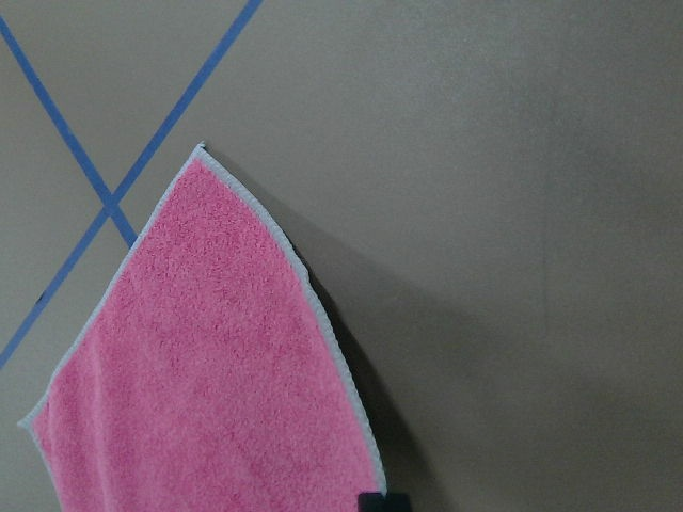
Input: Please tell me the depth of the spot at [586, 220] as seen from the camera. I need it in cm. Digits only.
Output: 19.3
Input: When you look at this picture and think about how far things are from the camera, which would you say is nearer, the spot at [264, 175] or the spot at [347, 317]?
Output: spot at [347, 317]
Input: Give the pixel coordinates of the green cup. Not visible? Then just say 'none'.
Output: none
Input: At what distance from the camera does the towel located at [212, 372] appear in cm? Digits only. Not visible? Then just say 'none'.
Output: 26.9
